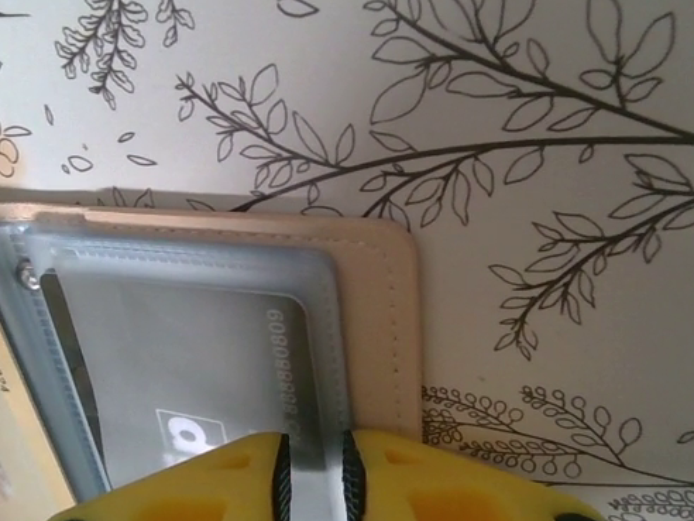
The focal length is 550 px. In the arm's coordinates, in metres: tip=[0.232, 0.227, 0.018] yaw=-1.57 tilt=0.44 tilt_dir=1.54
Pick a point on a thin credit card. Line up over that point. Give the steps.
Thin credit card: at (184, 372)
Going straight down, the gripper lands at: (323, 446)
Gap right in the image ≈ -0.026 m
Gap up in the image ≈ 0.010 m
Image right, in the arm's axes = (cos(yaw), sin(yaw)) = (cos(-1.57), sin(-1.57)) = (0.001, -1.000)
Image up, in the arm's axes = (-sin(yaw), cos(yaw)) = (1.000, 0.001)
Move = gap right * image right + gap up * image up = -0.026 * (0.001, -1.000) + 0.010 * (1.000, 0.001) = (0.010, 0.026) m
New position = tip + move = (0.232, 0.227) + (0.010, 0.026) = (0.242, 0.253) m
Length of the move = sqrt(0.010^2 + 0.026^2) = 0.028 m
Lined up before moving (within 0.02 m)? 0.028 >= 0.02, so no
